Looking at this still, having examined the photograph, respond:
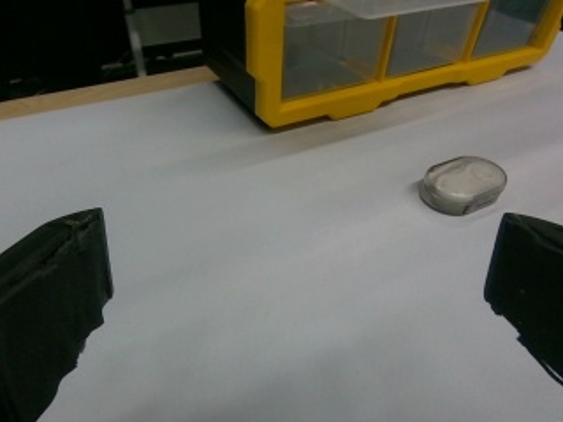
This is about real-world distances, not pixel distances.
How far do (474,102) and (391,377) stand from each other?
0.337 metres

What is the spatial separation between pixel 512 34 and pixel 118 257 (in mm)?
488

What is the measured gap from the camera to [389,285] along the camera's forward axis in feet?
0.749

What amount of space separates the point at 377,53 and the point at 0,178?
0.346m

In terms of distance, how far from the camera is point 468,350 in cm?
20.0

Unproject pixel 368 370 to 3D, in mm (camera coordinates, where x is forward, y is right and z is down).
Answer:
(189, 42, 78)

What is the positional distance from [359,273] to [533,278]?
0.517ft

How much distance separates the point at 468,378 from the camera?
18.8 cm

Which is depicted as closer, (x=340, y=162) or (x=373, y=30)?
(x=340, y=162)

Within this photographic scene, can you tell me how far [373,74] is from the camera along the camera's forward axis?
38.1cm

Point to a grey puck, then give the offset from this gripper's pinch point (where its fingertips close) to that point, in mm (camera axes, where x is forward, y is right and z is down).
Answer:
[463,183], offset (163, 125, -27)

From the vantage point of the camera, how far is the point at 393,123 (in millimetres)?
375

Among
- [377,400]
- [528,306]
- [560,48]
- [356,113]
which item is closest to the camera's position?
[528,306]

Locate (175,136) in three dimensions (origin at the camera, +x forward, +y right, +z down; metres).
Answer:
(0.345, -0.098, -0.068)

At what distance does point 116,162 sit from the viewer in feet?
1.018

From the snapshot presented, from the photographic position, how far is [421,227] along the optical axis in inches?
10.49

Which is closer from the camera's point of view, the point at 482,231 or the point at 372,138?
the point at 482,231

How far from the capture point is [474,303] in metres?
0.221
